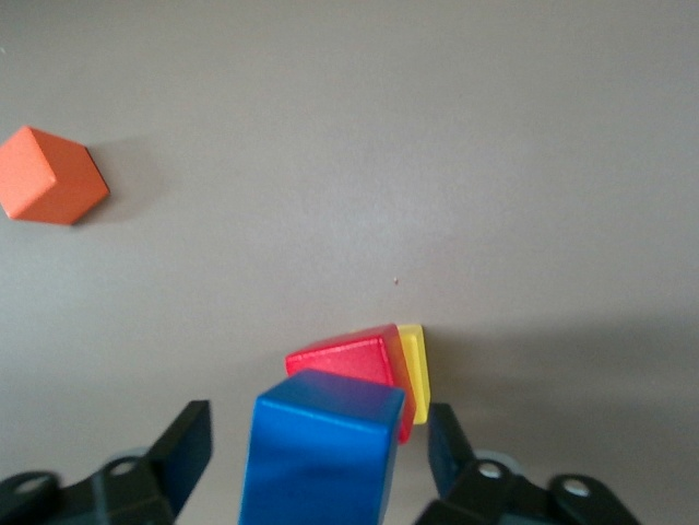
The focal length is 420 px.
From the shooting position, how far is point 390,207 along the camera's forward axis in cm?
28.7

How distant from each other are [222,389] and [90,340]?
0.125m

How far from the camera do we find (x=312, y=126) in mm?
300

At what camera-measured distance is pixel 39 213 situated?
313 millimetres

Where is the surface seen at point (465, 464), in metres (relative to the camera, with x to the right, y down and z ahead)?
(0.031, 0.054, 0.114)

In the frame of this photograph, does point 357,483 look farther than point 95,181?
No

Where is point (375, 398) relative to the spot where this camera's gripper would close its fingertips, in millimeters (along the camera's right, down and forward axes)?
(20, -8, 0)

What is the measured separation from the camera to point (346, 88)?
295mm

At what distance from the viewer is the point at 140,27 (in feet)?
1.097

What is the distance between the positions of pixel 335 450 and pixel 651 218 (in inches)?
9.16

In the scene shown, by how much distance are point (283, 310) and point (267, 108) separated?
14.7cm

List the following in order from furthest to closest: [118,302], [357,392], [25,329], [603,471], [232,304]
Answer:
[25,329], [118,302], [232,304], [603,471], [357,392]

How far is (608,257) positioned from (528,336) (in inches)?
2.67

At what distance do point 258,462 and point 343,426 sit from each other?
0.033m

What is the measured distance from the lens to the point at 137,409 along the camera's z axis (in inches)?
13.10

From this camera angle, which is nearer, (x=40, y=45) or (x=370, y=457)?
(x=370, y=457)

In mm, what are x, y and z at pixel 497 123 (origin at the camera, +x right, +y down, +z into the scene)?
(93, -91, 271)

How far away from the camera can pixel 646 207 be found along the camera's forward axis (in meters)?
0.251

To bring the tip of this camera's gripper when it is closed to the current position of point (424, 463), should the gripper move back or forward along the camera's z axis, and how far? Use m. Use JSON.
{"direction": "forward", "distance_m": 0.115}

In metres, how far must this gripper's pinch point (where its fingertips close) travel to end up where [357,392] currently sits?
0.016

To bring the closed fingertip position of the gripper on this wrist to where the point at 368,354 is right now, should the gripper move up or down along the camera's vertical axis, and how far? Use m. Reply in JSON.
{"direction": "up", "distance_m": 0.019}

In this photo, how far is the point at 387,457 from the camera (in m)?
0.135

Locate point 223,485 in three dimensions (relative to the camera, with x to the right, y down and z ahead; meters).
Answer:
(-0.097, 0.165, 0.314)

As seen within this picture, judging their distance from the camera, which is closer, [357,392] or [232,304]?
[357,392]

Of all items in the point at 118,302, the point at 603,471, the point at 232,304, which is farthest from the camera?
the point at 118,302

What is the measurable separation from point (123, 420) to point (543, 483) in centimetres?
31.1

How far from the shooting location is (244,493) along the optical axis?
14.4cm
